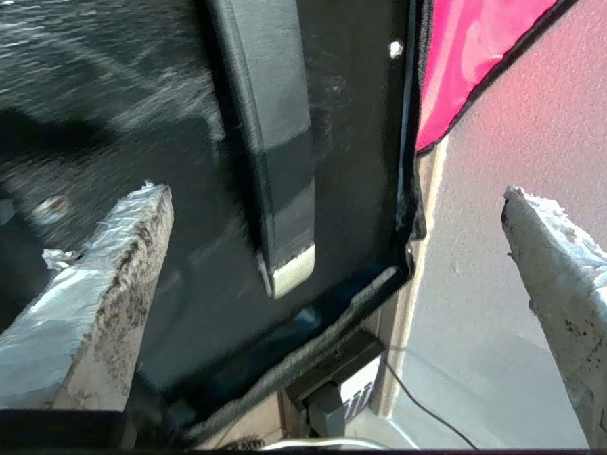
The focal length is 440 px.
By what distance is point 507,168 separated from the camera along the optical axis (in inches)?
14.63

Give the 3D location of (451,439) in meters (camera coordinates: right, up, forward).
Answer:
(0.223, -0.320, 0.651)

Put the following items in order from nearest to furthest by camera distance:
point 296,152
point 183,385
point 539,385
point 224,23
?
point 224,23 → point 296,152 → point 183,385 → point 539,385

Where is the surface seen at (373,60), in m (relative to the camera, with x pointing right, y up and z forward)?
(0.032, 0.077, 0.202)

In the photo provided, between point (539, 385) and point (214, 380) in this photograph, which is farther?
point (539, 385)

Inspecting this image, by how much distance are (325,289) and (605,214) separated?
0.227 metres

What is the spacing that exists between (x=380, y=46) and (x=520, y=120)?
197 millimetres

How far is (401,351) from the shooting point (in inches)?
25.05

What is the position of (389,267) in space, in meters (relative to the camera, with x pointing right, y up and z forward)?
(0.056, -0.026, 0.284)

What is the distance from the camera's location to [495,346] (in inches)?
18.82

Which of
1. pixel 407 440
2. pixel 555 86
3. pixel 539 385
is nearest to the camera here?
pixel 555 86

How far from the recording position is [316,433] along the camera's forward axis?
606 mm

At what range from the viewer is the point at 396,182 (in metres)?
0.258

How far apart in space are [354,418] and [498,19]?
0.680 metres

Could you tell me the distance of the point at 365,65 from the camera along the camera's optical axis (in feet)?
0.654

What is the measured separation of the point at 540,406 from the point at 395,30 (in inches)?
17.23

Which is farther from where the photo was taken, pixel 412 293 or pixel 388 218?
pixel 412 293

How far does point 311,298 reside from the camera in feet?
0.822

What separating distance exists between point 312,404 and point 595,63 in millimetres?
482

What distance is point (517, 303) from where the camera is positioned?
0.426m

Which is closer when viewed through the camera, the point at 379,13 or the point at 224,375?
the point at 379,13

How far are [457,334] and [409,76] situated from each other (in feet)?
1.273

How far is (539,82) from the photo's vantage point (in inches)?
12.54
